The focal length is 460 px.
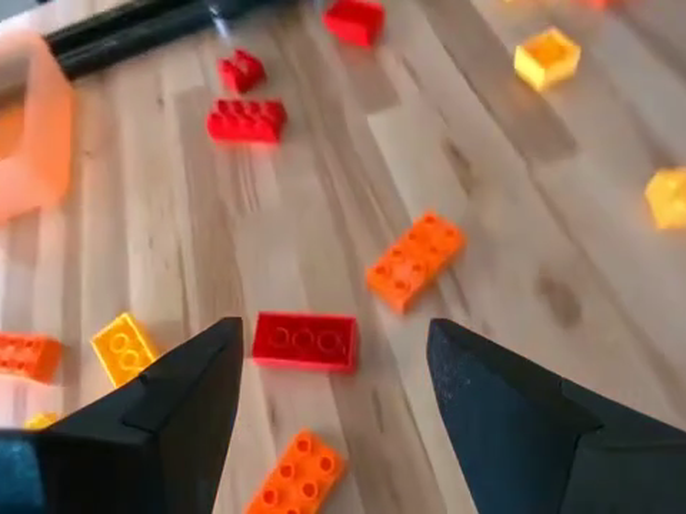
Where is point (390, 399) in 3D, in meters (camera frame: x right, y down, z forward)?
(0.028, 0.086, 0.283)

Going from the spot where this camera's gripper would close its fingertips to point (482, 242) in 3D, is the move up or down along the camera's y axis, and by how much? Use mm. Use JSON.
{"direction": "up", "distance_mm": 30}

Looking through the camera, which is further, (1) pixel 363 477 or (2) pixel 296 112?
(2) pixel 296 112

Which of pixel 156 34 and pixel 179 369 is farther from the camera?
pixel 156 34

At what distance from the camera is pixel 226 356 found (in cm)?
8.5

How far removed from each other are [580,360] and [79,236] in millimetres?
390

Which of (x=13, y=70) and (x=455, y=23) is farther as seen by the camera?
(x=13, y=70)

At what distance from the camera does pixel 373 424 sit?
0.28 metres

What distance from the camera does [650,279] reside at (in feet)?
0.96

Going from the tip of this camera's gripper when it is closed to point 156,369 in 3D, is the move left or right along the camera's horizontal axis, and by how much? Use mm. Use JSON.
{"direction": "left", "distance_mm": 32}

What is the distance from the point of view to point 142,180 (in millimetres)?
402

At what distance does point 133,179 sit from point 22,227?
0.378 feet

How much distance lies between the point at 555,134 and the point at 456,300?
0.494 feet

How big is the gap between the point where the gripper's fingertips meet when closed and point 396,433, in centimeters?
18.6

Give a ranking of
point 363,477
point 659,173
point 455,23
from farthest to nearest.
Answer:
point 455,23 > point 659,173 > point 363,477

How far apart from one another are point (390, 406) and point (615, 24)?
354 millimetres

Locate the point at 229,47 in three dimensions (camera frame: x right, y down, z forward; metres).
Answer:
(-0.118, -0.216, 0.468)

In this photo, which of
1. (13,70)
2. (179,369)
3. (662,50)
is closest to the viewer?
(179,369)

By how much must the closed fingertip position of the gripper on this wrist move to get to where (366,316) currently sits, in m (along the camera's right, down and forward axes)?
(0.015, 0.019, 0.200)

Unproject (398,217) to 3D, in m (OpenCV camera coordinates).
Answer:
(0.039, -0.028, 0.342)

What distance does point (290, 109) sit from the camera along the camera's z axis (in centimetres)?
41.1

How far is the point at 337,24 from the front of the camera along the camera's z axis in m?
0.43

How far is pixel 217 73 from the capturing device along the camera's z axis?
45.3 cm

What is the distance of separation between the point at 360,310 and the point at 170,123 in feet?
0.88

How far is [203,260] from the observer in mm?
351

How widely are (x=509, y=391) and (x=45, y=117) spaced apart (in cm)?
47.4

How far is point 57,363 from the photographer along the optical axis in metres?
0.33
